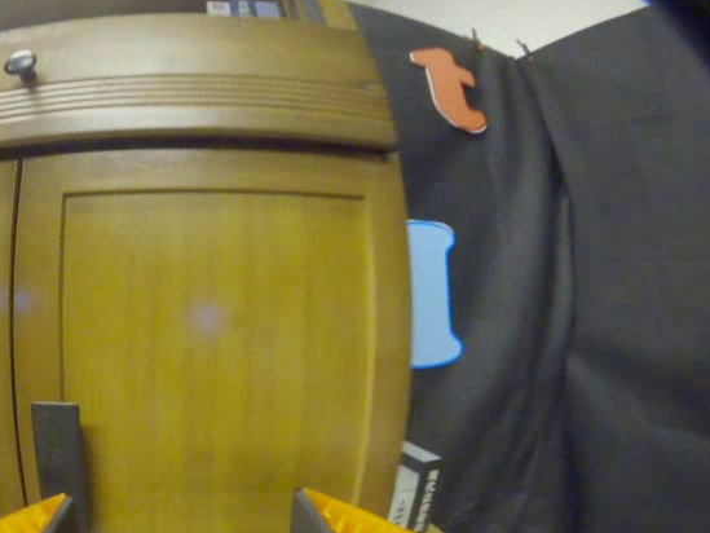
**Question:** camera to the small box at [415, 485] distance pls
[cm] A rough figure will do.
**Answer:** Around 47 centimeters

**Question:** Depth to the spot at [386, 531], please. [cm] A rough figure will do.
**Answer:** Around 11 centimeters

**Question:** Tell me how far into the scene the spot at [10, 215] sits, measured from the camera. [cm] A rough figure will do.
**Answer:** Around 21 centimeters

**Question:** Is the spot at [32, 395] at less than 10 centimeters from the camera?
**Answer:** No

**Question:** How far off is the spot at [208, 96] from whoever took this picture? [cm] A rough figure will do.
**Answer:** Around 28 centimeters

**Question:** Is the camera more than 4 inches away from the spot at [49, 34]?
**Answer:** Yes

